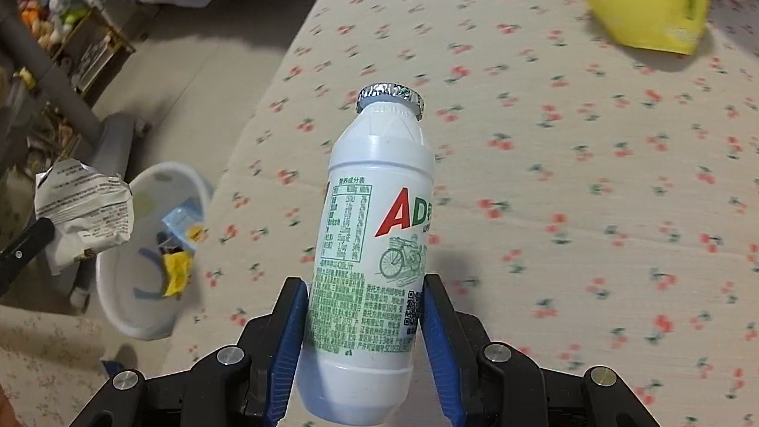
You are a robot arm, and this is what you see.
With the gripper opened to 50mm, will the white plastic drink bottle fit between the fingers? (Use "skip" if it's out of view.) Yes.
Point to a wrapper, then give the depth in mm. (Use "skip" if it's out of view.) x=86, y=209, 203mm
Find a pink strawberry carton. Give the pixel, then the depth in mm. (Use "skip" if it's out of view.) skip
